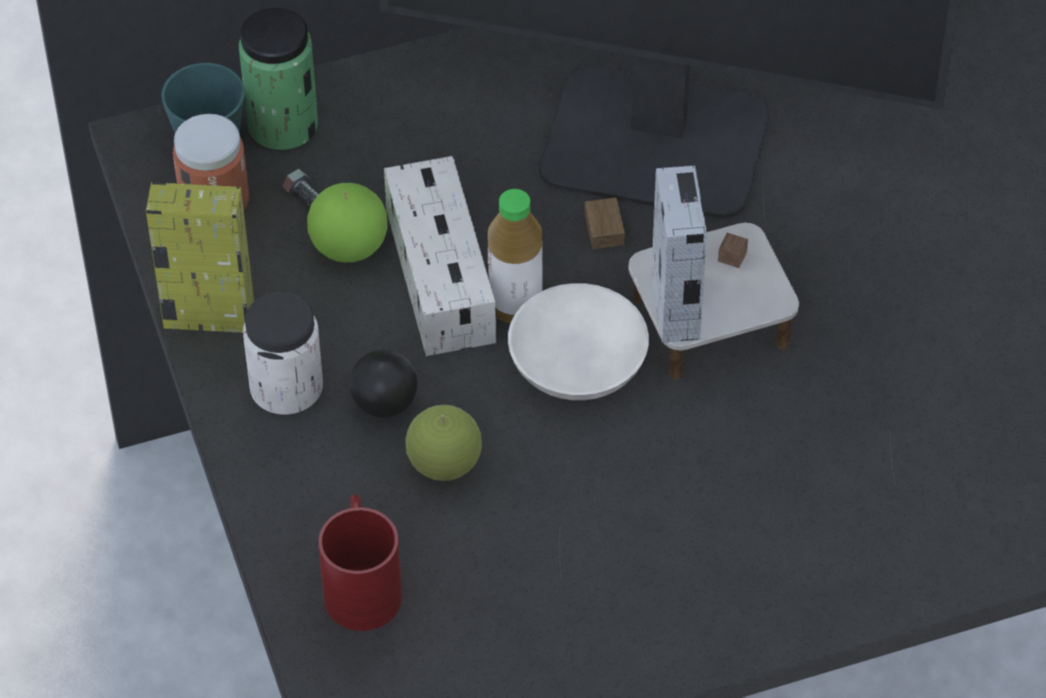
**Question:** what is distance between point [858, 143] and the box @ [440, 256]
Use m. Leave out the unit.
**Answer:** 0.49

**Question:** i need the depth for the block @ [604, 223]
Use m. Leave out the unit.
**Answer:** 3.26

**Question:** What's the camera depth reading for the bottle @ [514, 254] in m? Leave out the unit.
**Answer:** 3.12

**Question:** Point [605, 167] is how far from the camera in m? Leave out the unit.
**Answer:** 3.32

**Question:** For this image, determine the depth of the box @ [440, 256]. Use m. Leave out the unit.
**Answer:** 3.17

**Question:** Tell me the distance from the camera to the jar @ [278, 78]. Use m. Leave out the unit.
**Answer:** 3.25

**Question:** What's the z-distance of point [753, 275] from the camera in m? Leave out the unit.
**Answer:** 3.17

